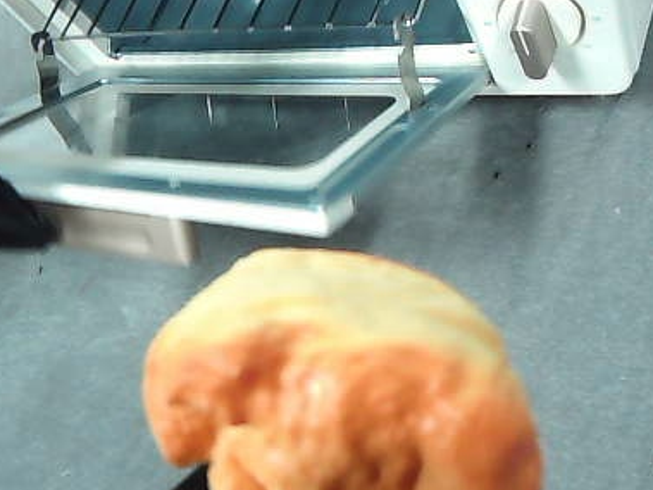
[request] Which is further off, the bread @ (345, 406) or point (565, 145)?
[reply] point (565, 145)
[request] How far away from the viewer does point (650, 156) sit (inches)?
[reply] approx. 14.5 inches
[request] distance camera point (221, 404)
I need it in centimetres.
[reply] approx. 8.5 centimetres
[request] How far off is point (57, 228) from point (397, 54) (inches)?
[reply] approx. 7.6 inches
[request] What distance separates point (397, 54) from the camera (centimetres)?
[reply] approx. 40.2 centimetres
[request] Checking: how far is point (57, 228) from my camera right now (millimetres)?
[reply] approx. 387 millimetres
